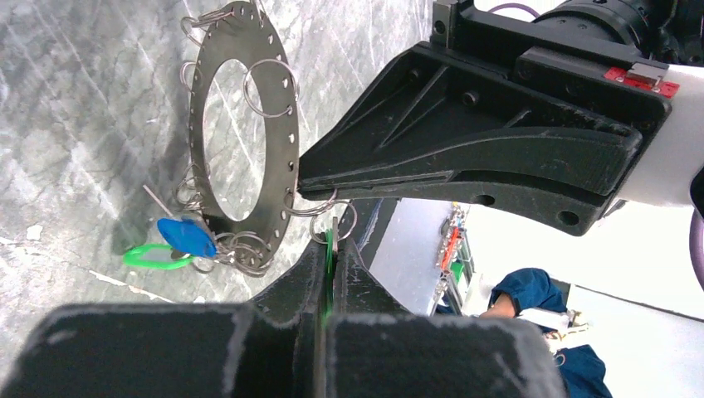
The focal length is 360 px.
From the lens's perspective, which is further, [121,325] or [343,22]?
[343,22]

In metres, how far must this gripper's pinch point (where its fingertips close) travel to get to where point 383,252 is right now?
0.413

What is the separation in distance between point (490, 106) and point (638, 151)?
0.052 m

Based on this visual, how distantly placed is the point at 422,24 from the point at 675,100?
46.1 centimetres

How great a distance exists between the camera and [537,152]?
0.412 feet

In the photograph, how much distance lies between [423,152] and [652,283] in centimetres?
289.2

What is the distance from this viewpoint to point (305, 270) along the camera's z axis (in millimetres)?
103

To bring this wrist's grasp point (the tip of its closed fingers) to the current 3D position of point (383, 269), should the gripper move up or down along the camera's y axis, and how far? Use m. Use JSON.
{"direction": "down", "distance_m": 0.090}

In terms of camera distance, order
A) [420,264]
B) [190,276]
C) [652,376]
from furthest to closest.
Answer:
[652,376], [420,264], [190,276]

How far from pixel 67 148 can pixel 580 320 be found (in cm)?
123.4

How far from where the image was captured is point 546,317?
1054 mm

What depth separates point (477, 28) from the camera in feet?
0.485

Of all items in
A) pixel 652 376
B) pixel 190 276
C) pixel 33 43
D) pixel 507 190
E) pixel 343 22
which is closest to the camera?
pixel 507 190

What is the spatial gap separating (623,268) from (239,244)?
2781 millimetres

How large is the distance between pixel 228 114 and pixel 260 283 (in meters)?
0.157

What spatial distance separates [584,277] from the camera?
2447mm

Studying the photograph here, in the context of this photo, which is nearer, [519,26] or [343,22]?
[519,26]

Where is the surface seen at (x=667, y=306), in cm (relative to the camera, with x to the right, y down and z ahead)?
(206.8, 68.9, 231.9)

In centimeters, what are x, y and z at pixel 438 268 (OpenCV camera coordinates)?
(20.7, 15.8, 84.4)

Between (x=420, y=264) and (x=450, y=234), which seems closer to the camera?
(x=420, y=264)

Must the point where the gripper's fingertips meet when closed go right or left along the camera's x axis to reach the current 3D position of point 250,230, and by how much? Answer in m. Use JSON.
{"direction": "left", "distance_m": 0.048}

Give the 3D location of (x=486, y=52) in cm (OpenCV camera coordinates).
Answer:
(5.8, -6.4, 15.3)

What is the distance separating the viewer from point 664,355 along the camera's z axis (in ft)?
7.131

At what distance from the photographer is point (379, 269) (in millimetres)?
554

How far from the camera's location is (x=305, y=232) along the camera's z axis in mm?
378

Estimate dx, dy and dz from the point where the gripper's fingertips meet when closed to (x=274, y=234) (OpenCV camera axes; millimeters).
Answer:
(-31, -1, 26)

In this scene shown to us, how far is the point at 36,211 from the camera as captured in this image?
0.597 feet
